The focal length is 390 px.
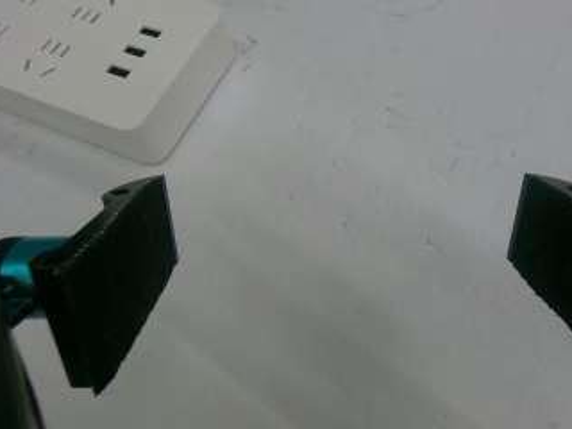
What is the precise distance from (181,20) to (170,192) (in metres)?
0.09

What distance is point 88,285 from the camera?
70 mm

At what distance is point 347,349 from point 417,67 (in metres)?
0.15

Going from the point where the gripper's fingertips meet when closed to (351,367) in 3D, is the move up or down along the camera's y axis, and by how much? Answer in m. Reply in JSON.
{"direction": "down", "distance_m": 0.053}

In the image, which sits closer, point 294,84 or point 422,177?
point 422,177

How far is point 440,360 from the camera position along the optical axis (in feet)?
0.48

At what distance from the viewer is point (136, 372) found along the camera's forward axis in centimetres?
15.9

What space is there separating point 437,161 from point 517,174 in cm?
3.7

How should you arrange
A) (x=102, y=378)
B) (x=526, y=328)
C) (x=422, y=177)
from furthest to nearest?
(x=422, y=177), (x=526, y=328), (x=102, y=378)

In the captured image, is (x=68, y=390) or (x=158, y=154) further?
(x=158, y=154)

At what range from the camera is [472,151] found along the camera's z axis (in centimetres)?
18.2

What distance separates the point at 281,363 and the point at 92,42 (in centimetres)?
18.1

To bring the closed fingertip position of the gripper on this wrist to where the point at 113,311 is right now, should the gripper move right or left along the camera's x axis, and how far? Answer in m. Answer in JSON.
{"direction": "left", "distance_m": 0.049}

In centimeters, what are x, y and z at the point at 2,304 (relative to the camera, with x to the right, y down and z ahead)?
(-4.4, 1.4, 6.3)

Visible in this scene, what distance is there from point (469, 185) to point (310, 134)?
8.1 centimetres

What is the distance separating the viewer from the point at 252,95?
0.21m

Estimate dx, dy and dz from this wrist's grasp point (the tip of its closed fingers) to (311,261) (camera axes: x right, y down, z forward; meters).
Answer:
(-0.004, 0.014, 0.057)

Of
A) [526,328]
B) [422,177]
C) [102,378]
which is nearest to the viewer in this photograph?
[102,378]

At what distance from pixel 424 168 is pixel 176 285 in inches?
4.95

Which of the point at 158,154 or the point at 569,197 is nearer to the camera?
the point at 569,197

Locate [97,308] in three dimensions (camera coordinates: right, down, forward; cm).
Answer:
(-3.4, 1.7, 7.2)

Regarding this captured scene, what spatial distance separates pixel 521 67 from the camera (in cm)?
20.0

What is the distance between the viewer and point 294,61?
8.67 inches

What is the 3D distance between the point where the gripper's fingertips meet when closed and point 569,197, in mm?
56

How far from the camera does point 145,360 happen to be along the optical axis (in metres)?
0.16

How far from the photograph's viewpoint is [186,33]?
0.20 metres

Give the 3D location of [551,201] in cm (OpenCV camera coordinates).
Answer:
(5.9, -0.3, 8.3)
